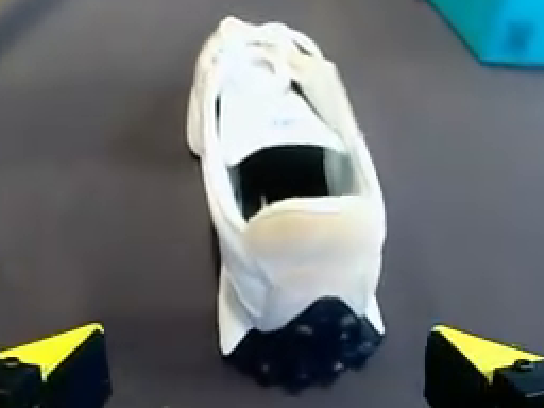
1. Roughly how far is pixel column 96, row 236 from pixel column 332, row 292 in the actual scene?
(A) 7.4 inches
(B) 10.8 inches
A
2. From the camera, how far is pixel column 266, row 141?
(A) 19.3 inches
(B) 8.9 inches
B
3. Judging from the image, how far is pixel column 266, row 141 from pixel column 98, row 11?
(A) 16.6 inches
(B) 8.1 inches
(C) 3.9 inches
A
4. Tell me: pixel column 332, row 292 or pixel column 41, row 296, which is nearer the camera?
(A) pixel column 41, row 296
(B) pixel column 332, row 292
B
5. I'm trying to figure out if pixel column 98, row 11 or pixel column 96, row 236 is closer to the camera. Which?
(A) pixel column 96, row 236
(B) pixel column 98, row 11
A
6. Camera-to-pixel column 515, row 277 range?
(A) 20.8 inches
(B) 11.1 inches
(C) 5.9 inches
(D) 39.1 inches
B
